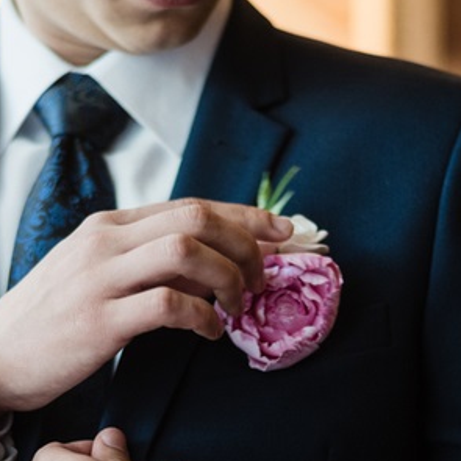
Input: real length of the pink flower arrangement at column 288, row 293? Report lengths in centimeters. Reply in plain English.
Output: Somewhere around 11.1 cm.
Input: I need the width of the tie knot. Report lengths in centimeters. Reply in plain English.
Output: About 3.5 cm, judging by the image.
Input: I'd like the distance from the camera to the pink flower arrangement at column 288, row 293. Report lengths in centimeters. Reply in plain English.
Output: It's about 115.1 cm away.
